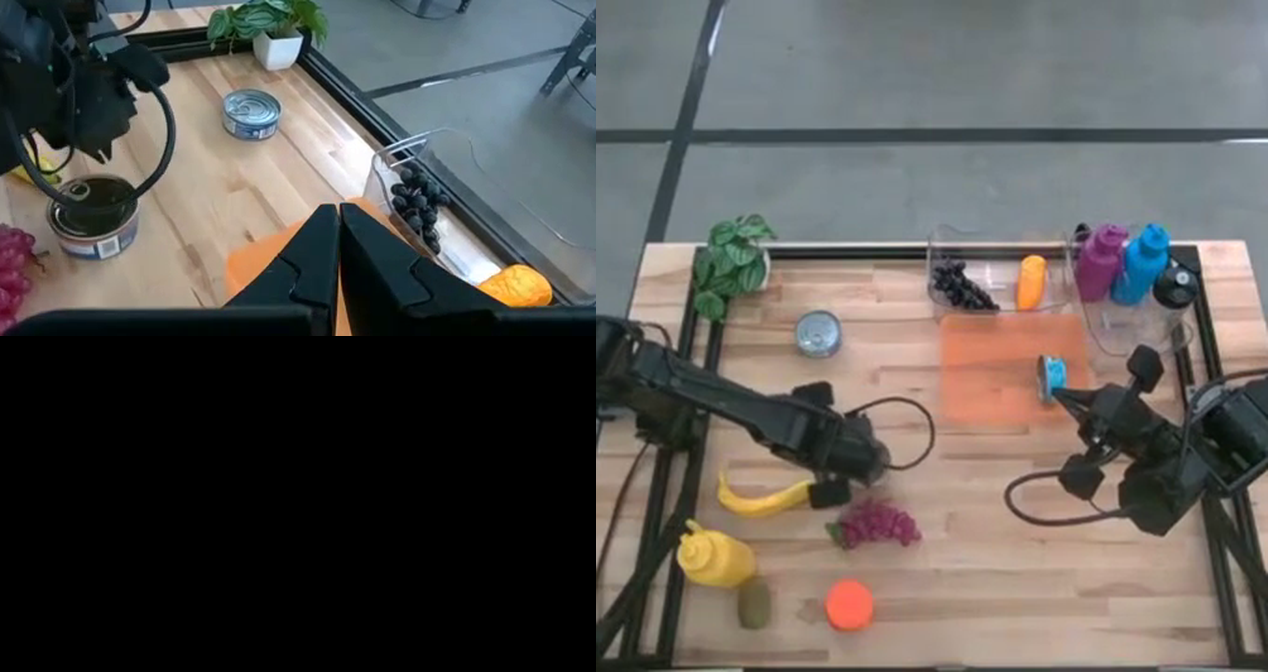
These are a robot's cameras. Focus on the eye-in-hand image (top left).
[request] From where the camera stands, is the point at <427, 3> or the point at <398, 101> closer?
[reply] point at <398, 101>
[request] From where the camera stands, is the point at <172, 207> or the point at <87, 136> closer?
[reply] point at <87, 136>
[request] From where the camera stands, is the point at <358, 74> or the point at <546, 54> closer?
[reply] point at <358, 74>
